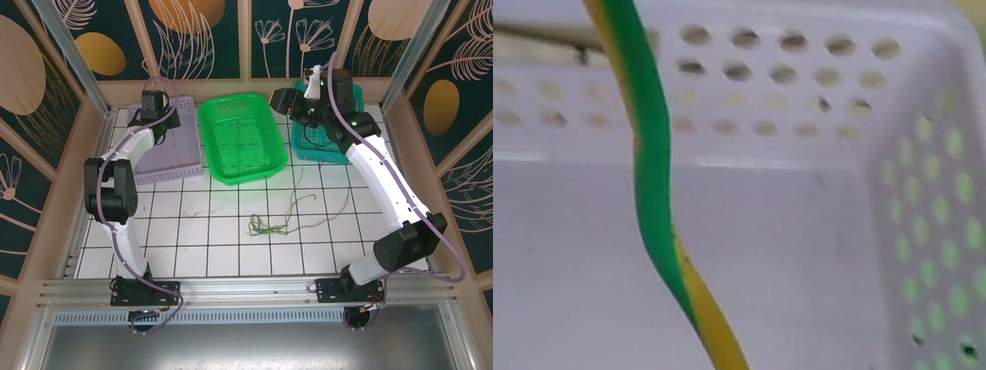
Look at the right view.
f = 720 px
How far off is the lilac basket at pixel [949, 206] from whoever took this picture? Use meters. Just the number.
0.212
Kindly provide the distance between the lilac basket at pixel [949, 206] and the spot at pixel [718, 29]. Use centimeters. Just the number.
8.6
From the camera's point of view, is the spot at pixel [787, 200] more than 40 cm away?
No
